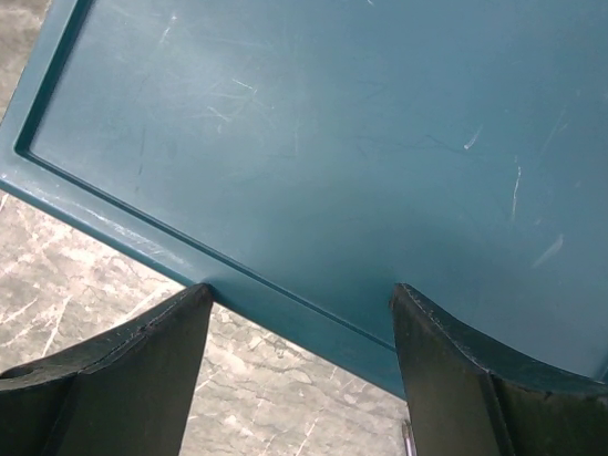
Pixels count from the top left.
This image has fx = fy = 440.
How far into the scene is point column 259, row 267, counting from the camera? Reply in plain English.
The estimated depth of point column 259, row 267 from the camera is 15.0 centimetres.
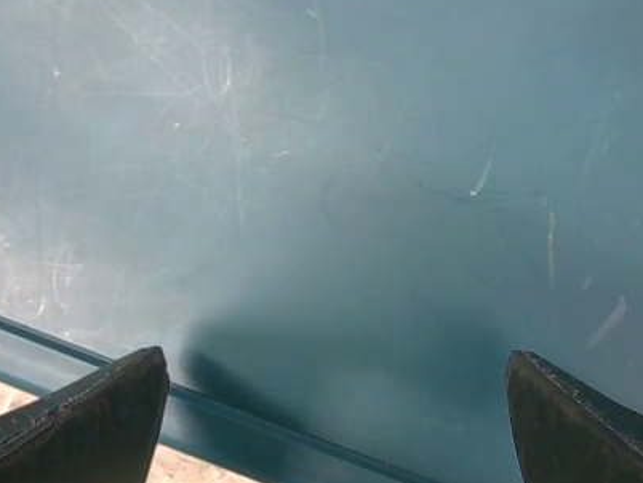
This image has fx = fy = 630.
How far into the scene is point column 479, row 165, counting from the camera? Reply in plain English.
The estimated depth of point column 479, row 165 from the camera is 15.2 centimetres.
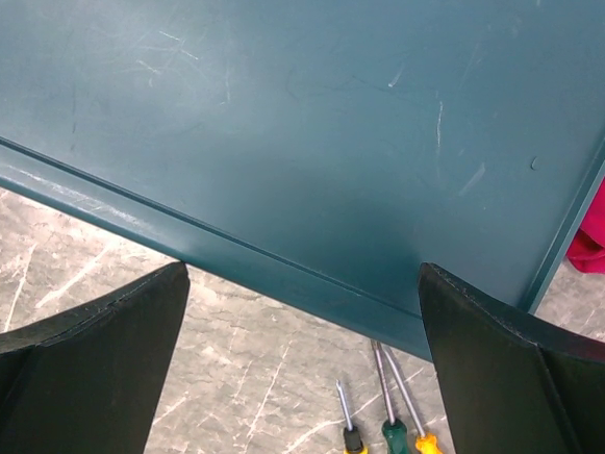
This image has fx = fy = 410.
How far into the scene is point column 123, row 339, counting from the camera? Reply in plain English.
The estimated depth of point column 123, row 339 from the camera is 10.3 centimetres.
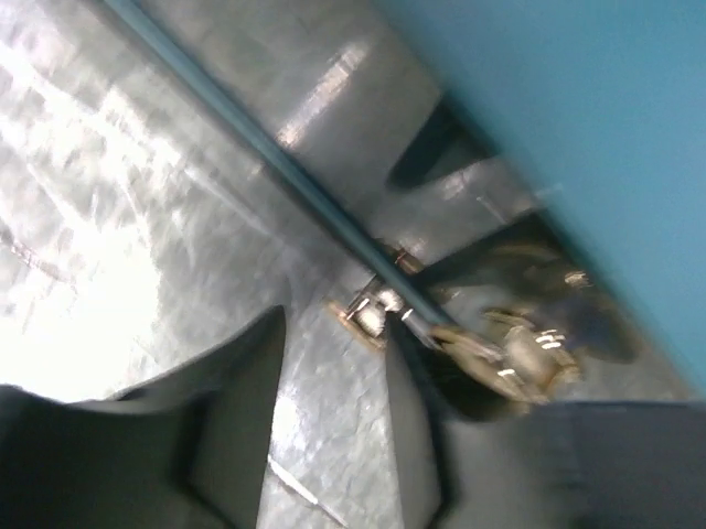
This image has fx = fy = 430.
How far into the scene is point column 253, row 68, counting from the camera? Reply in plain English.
The estimated depth of point column 253, row 68 from the camera is 18.8 centimetres.
